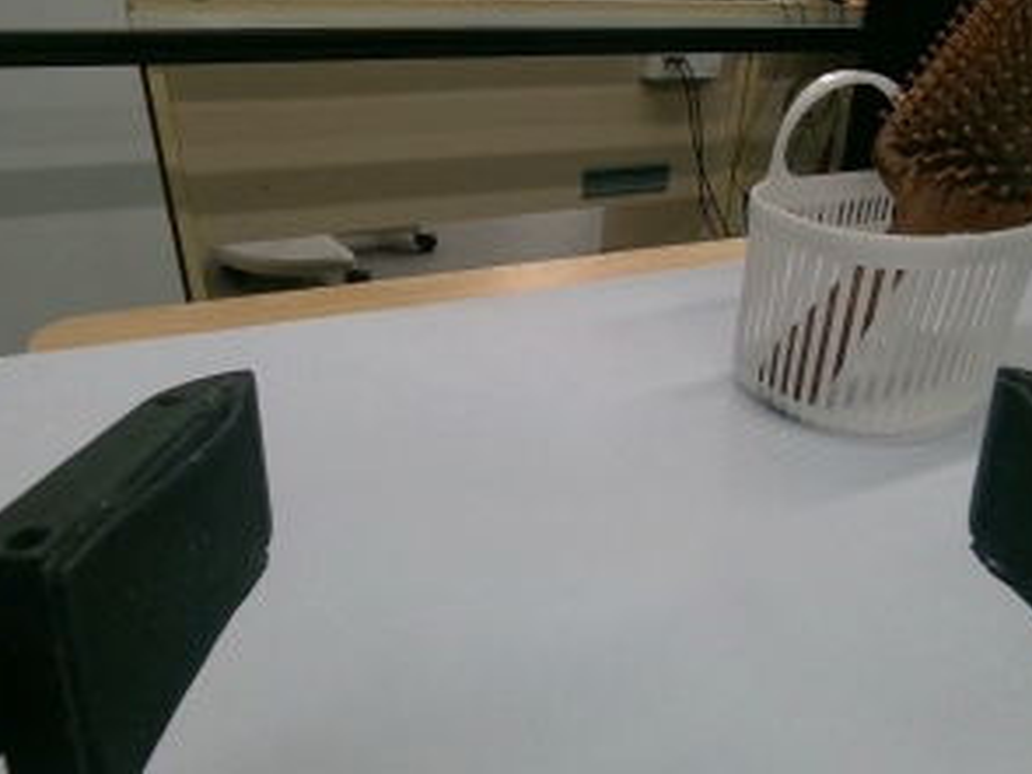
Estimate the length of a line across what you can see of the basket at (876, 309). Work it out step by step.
Actual span: about 12.4 cm
Opposite edges: (752, 214), (1017, 314)
Span in pixels = sqrt((1017 - 752)^2 + (314 - 214)^2) = 283 px
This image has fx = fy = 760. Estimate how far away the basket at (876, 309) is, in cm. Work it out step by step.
Depth = focal length * actual span / span in pixels = 760 * 12.4 / 283 = 33.3 cm
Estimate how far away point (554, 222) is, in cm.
224.4
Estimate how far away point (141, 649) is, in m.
0.07
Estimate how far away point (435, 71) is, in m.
1.39
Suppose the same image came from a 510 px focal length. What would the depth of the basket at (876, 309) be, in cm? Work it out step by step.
Depth = focal length * actual span / span in pixels = 510 * 12.4 / 283 = 22.3 cm
